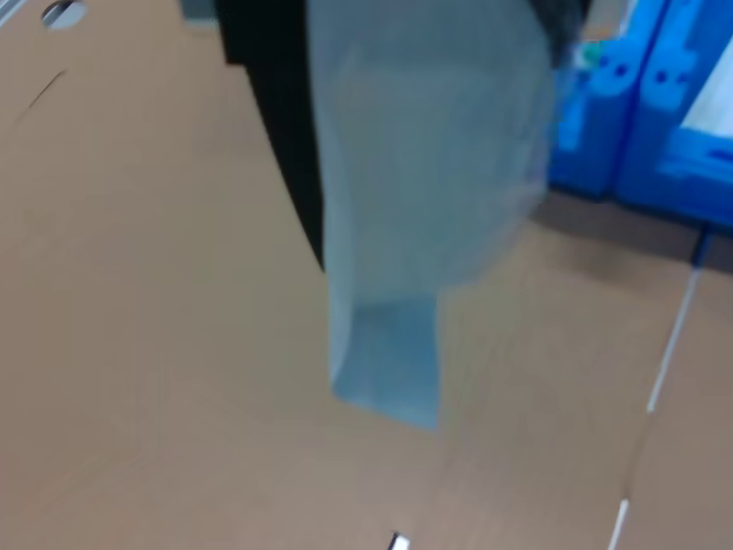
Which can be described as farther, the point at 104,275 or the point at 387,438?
the point at 104,275

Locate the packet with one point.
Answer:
[425, 200]

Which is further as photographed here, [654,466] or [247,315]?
[247,315]

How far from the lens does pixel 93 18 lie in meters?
0.542

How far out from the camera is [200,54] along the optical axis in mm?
511

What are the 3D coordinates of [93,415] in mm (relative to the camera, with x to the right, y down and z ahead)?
(-132, 68, 383)

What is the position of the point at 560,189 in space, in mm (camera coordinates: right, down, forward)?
(102, -46, 417)

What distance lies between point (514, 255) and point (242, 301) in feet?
0.468

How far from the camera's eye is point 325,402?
0.373 meters

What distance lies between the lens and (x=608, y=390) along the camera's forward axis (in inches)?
14.26

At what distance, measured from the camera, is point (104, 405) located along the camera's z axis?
1.265ft

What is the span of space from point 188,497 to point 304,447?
0.056 m

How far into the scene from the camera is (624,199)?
39.9cm

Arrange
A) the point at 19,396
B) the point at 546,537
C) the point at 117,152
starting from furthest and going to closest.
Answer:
the point at 117,152, the point at 19,396, the point at 546,537

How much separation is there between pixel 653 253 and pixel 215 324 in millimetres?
223

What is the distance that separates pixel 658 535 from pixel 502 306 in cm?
12.2

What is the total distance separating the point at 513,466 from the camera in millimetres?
349

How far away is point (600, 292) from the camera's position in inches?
15.28
